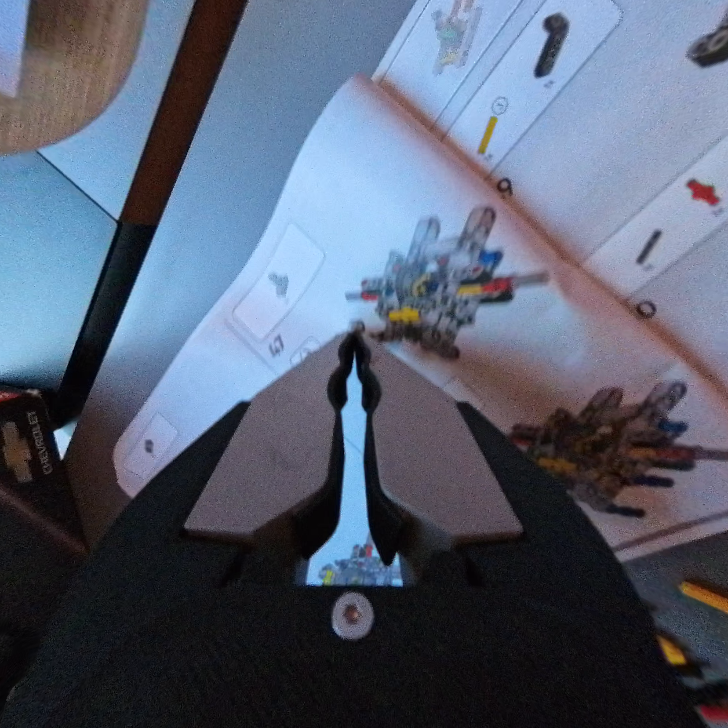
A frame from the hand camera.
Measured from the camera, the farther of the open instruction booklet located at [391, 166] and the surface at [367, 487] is the open instruction booklet located at [391, 166].
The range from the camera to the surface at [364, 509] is 6.6 in.
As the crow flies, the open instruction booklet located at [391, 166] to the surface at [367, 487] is 3.8 in.
